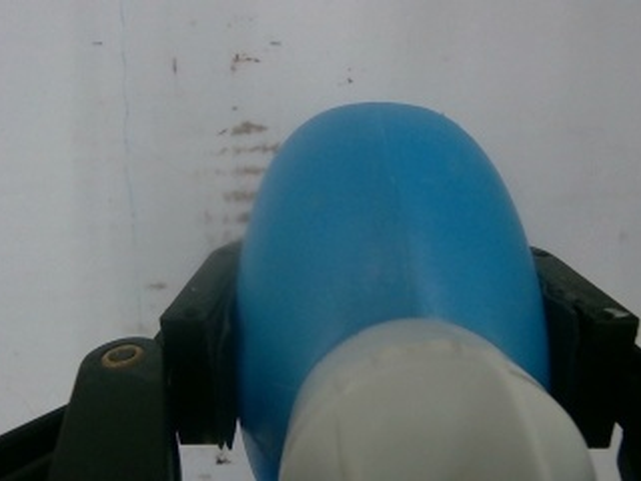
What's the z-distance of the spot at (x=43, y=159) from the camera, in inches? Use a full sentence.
The spot at (x=43, y=159) appears at a camera distance of 8.9 in.
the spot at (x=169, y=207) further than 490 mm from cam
No
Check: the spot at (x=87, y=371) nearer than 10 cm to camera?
Yes
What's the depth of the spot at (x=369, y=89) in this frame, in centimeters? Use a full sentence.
The distance between the lens and the spot at (x=369, y=89) is 22.0 cm.
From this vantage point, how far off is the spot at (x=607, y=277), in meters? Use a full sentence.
The distance between the lens and the spot at (x=607, y=277) is 0.229 m.
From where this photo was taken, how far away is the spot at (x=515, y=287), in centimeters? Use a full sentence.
The z-distance from the camera to the spot at (x=515, y=287) is 8.2 cm.
